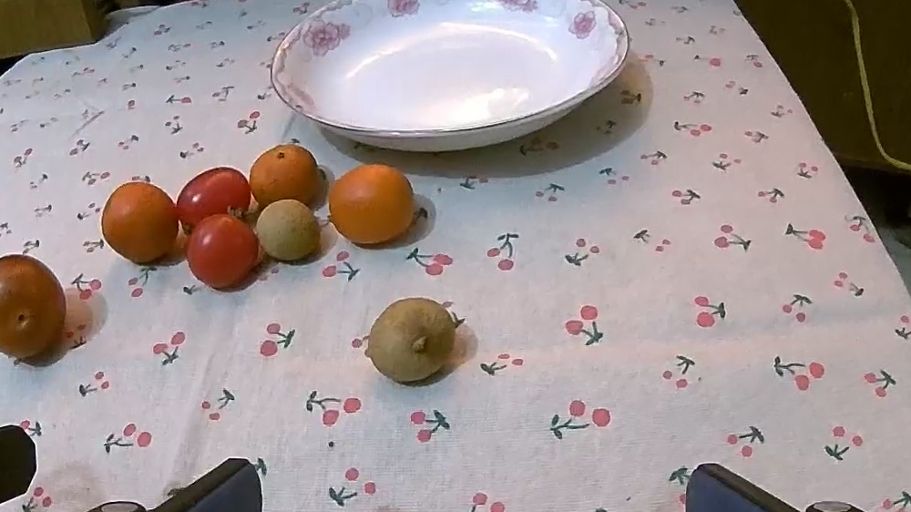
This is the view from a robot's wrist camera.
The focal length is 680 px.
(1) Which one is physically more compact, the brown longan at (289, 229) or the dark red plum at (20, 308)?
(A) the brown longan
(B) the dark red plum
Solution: A
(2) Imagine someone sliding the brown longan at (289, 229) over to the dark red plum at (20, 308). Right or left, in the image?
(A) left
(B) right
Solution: A
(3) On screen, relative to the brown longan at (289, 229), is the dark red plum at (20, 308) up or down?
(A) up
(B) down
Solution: B
